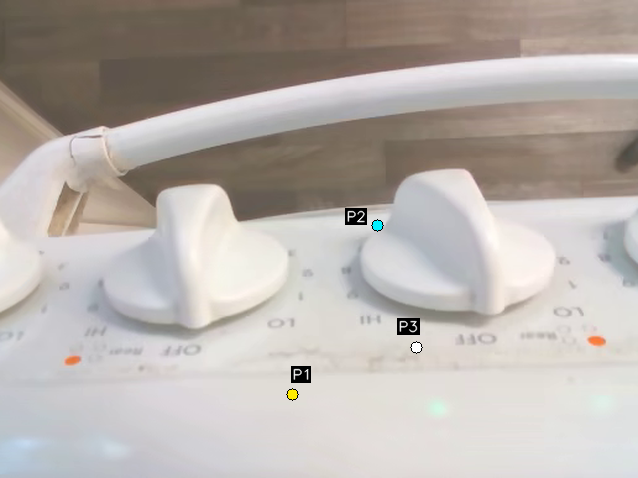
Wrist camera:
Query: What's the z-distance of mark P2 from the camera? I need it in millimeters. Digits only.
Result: 229
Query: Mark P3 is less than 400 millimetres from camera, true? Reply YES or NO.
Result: YES
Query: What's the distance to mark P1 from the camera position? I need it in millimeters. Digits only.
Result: 158
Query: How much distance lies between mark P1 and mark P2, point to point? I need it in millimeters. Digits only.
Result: 84
